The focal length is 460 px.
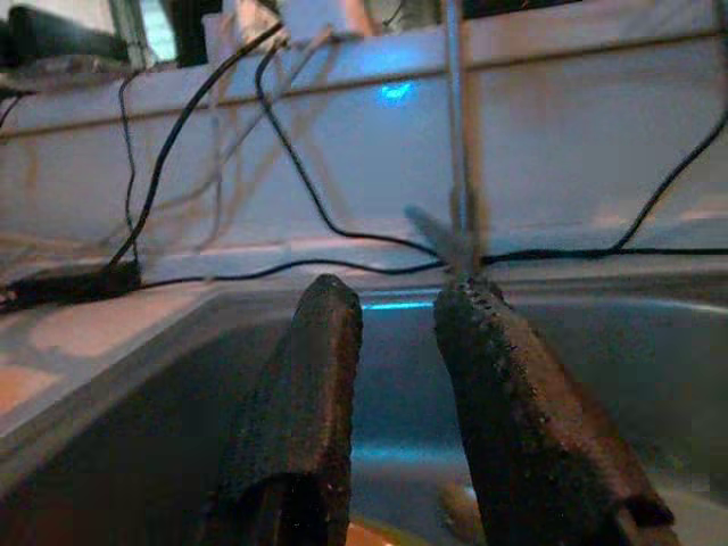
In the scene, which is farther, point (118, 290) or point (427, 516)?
point (118, 290)

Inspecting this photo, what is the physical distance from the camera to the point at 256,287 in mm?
487

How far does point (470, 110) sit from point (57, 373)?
40.1 centimetres

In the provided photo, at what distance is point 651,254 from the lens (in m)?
0.430

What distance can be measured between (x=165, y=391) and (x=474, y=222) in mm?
298

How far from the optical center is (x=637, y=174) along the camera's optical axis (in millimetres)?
422

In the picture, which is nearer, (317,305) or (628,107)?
(317,305)

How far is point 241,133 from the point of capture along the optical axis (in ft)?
1.600

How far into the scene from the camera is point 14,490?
0.232 meters

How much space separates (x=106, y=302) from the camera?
51.1 cm

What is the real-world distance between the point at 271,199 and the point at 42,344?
10.18 inches

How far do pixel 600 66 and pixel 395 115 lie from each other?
18.8 cm

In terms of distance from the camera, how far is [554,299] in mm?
381

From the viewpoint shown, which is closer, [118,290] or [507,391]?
[507,391]

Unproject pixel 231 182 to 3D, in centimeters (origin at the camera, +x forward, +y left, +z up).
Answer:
(51.1, 14.9, 9.5)

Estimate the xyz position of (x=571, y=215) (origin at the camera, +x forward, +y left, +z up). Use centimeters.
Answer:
(44.9, -20.7, 5.1)

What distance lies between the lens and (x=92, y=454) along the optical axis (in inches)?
10.88

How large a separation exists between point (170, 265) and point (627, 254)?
1.644 feet

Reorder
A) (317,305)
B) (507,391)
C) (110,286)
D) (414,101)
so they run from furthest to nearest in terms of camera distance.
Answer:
(110,286) > (414,101) > (317,305) > (507,391)

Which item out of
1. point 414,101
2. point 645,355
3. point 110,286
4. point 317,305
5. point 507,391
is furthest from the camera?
point 110,286

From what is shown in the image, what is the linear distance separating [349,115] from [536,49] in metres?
0.182

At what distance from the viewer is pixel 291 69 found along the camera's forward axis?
0.439m

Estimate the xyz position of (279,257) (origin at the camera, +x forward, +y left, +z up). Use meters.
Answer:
(0.517, 0.096, 0.010)
